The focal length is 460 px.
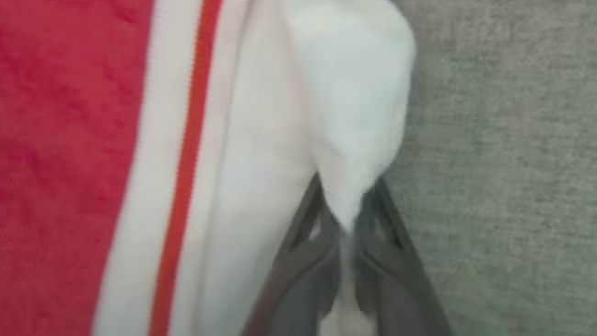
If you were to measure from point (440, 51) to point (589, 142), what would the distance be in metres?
0.032

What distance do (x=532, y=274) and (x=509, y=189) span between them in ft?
0.062

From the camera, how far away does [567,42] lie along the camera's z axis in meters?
0.074

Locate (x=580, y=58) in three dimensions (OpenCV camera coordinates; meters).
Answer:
(0.050, -0.019, 0.075)

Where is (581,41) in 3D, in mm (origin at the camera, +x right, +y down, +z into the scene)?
(49, -22, 74)

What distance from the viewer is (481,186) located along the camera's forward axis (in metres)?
0.085

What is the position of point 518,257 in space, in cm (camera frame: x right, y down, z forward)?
(4.4, 1.8, 8.8)

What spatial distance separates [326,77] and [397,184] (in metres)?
0.025

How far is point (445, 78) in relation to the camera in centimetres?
8.0

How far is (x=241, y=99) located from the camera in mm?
92

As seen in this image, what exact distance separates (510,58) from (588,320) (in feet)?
0.185

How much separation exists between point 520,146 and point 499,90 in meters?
0.011

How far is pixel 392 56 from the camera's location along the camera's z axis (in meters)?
0.078

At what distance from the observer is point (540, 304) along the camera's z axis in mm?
90

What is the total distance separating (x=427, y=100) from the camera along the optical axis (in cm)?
8.2

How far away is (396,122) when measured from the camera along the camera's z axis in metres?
0.082

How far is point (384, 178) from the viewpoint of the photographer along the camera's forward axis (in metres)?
0.088
